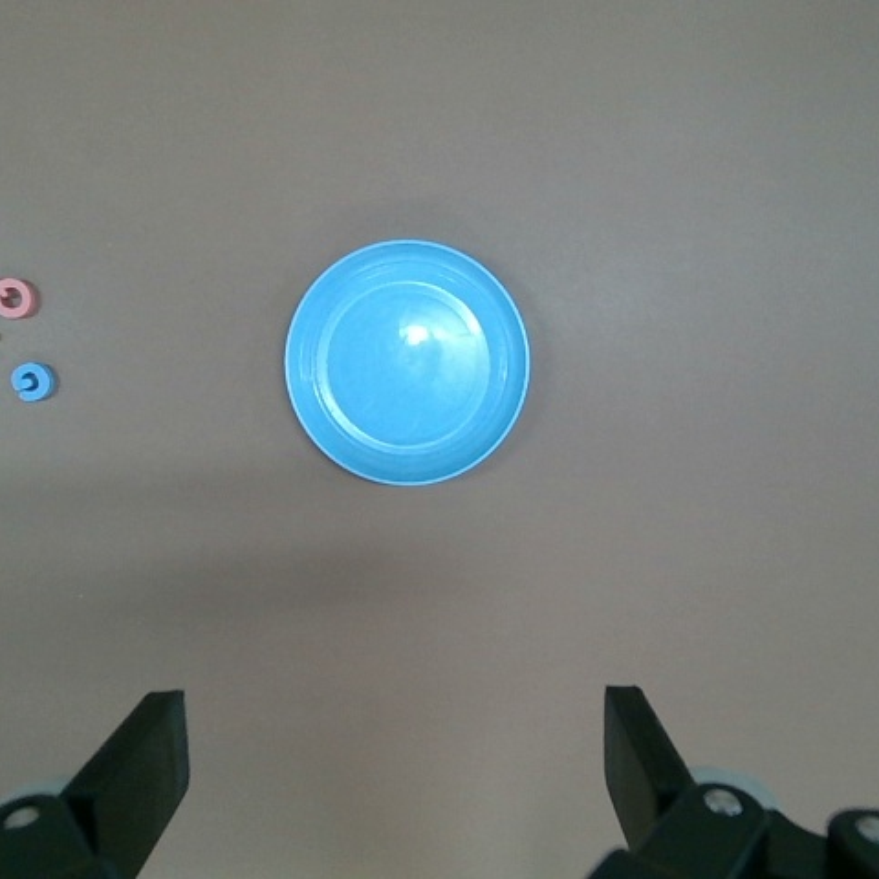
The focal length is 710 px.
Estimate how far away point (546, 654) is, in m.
0.620
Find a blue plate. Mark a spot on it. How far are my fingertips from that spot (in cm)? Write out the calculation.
Where the fingertips would meet: pixel (395, 700), depth: about 16.4 cm
Blue plate: pixel (407, 365), depth: about 59.1 cm
Forward = object depth - fingertip depth = 59.1 - 16.4 = 42.7 cm
Right of the fingertips: about -1.8 cm
Down from the fingertips: about -12.4 cm
Straight-line distance = sqrt(forward^2 + right^2 + down^2) = sqrt(42.7^2 + (-1.8)^2 + (-12.4)^2) = 44.5 cm
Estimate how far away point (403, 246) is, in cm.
56.7
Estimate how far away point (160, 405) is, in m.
0.600
